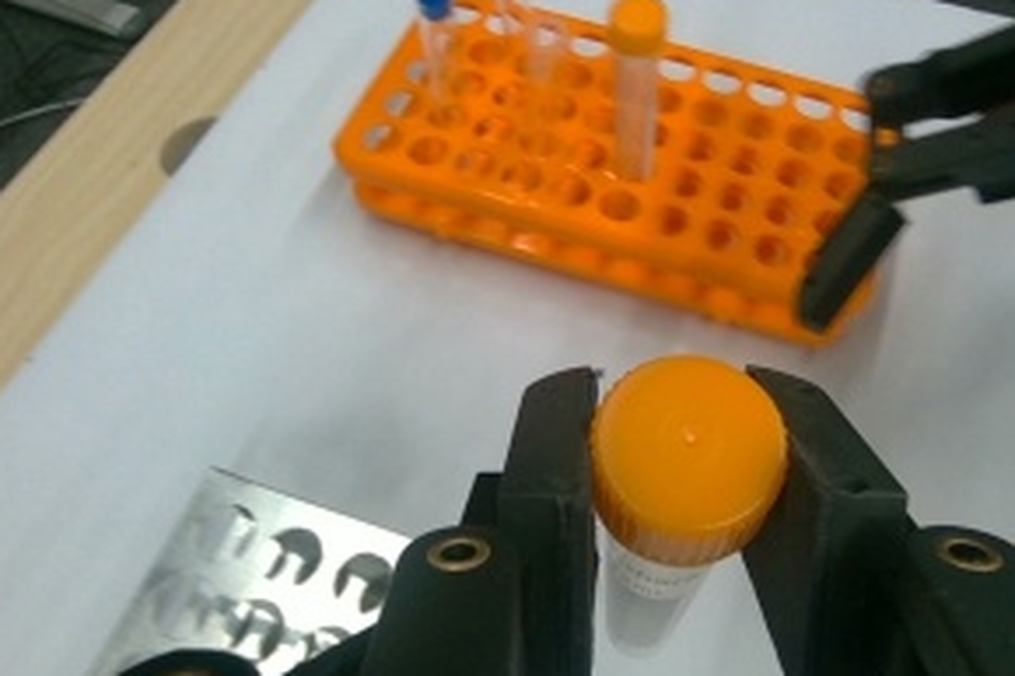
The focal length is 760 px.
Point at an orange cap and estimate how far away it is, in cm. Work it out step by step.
Position in the image: (687, 425)
Opposite edges: (689, 359), (689, 565)
Span in the image = 565 - 359 = 206 px
Physical span ~ 2.2 cm
Distance from the camera = focal length * physical span / span in the image = 760 * 2.2 / 206 = 8.1 cm
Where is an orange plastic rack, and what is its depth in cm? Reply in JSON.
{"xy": [477, 159], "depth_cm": 33.9}
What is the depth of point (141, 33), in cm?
135.7
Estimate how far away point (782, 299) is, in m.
0.32
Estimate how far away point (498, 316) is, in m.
0.35
